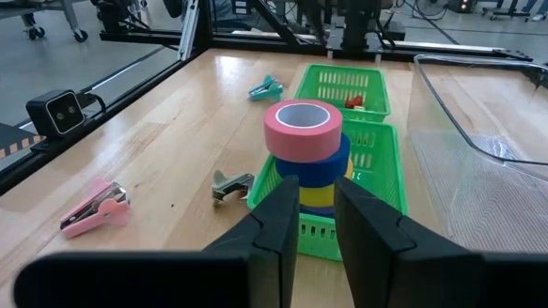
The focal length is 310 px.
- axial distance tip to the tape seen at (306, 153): 105 millimeters
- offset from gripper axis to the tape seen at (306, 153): right 1 millimeter, then down 32 millimeters
